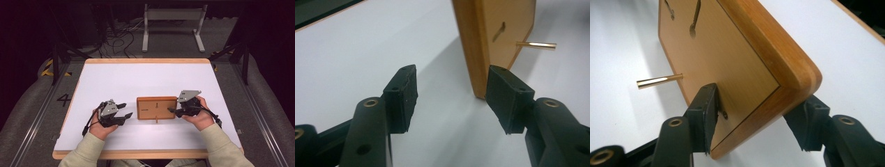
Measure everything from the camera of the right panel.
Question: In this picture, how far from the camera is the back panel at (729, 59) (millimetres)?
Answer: About 79 millimetres

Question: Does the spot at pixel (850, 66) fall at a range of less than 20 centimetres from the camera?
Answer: No

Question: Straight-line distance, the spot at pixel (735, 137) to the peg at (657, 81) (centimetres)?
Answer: About 9.5 centimetres

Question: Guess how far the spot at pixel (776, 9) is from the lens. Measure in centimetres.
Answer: About 30.3 centimetres

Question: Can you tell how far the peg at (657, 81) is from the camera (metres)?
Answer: About 0.142 metres

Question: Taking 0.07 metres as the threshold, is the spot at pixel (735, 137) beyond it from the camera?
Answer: Yes

